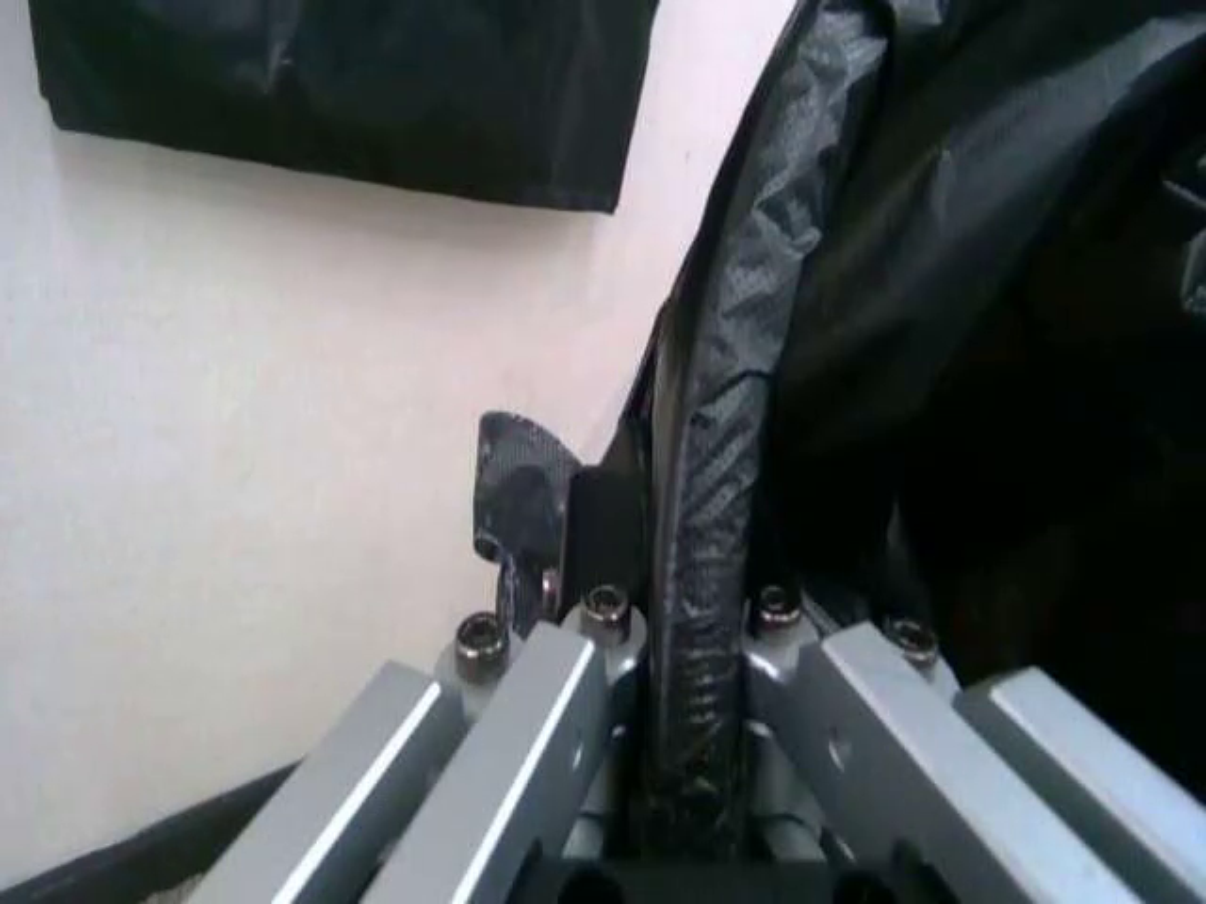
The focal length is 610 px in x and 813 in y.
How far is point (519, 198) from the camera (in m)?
0.379
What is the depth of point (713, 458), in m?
0.088
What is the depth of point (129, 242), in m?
0.286
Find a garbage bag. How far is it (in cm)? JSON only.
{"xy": [475, 98], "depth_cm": 33.4}
